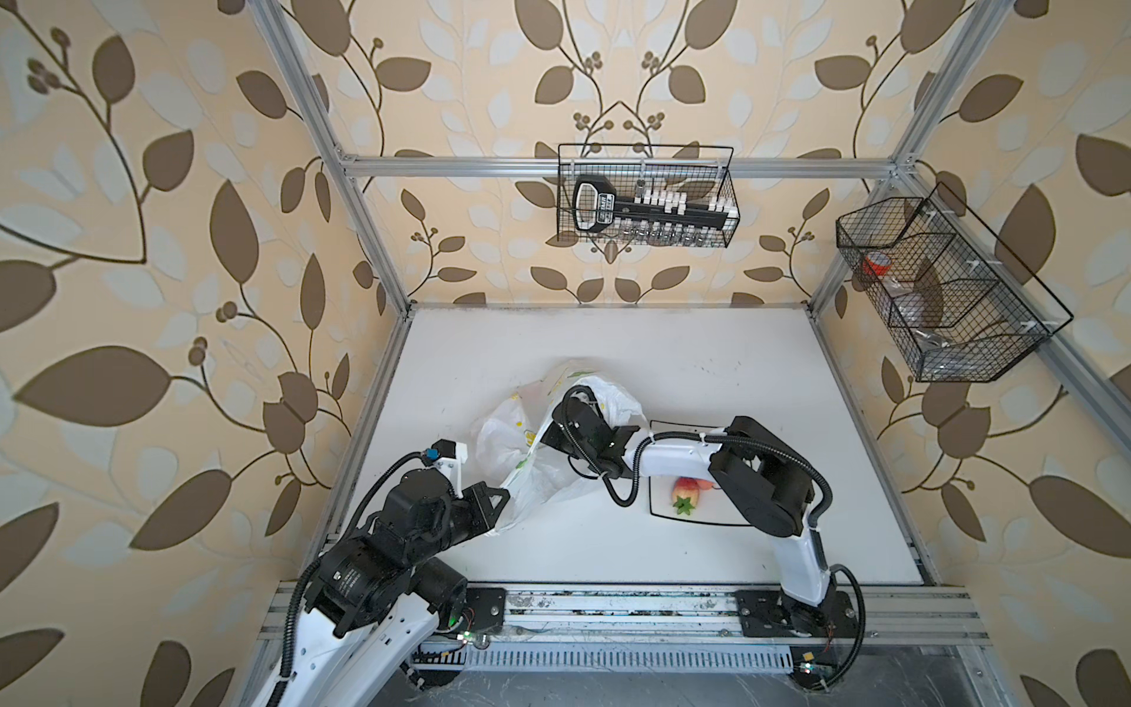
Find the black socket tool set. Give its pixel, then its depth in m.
(597, 208), 0.863 m
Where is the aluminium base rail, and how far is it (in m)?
(536, 630), 0.737 m
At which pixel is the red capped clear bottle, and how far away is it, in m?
(879, 263), 0.892 m
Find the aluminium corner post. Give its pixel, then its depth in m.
(833, 280), 1.172 m
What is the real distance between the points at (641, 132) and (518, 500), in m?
0.759
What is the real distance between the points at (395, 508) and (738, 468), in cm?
40.1
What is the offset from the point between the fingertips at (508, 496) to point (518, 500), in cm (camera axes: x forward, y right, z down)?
4.3, 1.0, 2.0
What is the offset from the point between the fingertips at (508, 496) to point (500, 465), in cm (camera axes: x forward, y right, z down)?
9.3, -3.0, -2.6
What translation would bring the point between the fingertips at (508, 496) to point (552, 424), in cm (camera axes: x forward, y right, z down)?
4.6, 6.9, -10.9
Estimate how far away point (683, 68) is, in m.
0.807
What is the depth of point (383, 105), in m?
0.862
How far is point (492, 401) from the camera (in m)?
0.889
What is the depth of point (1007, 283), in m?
0.679
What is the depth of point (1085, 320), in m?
0.597
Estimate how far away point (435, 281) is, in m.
1.206
